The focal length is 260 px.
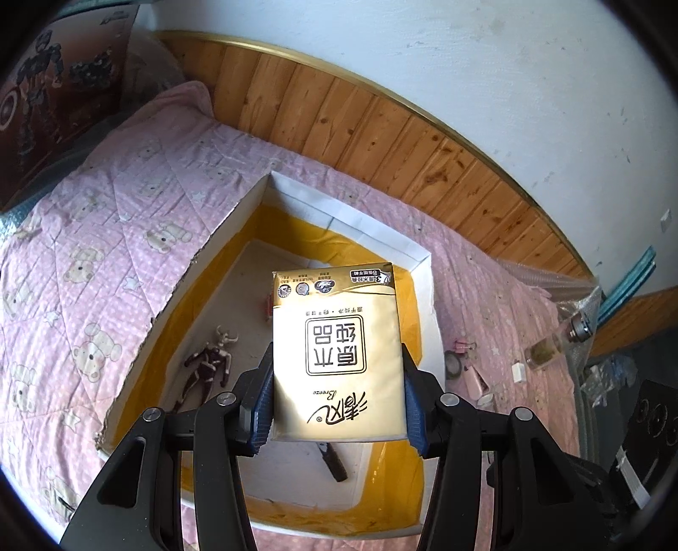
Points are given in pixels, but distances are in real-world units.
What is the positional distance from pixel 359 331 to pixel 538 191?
0.732 metres

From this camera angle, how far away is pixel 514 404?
0.389m

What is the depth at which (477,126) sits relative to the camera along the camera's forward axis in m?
0.452

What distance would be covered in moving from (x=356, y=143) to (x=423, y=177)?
0.590ft

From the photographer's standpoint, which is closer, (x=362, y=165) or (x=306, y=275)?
(x=306, y=275)

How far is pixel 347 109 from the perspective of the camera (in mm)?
483

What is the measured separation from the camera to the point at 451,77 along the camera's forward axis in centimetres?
38.5

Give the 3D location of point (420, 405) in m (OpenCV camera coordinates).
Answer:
(0.027, 0.040, 0.075)

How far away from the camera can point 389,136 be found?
0.515m

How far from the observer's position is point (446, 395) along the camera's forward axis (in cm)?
7.8

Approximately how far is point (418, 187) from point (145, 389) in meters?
0.649

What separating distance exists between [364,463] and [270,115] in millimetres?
674

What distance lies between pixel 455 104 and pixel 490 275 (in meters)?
0.446

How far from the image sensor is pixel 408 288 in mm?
334

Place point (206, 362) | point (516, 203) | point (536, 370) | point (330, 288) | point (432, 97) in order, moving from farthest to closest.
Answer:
point (516, 203)
point (536, 370)
point (432, 97)
point (206, 362)
point (330, 288)

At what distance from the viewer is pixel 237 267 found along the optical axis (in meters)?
0.321

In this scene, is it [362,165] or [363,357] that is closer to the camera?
[363,357]

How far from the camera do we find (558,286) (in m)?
0.700

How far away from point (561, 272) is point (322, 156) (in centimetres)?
88.3

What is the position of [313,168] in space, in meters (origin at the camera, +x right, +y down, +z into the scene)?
(-0.050, -0.251, 0.547)

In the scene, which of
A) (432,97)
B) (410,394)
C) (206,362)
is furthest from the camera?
(432,97)

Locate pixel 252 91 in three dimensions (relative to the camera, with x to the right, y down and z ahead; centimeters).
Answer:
(-19.0, -43.5, 46.4)

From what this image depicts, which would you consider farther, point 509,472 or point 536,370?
point 536,370
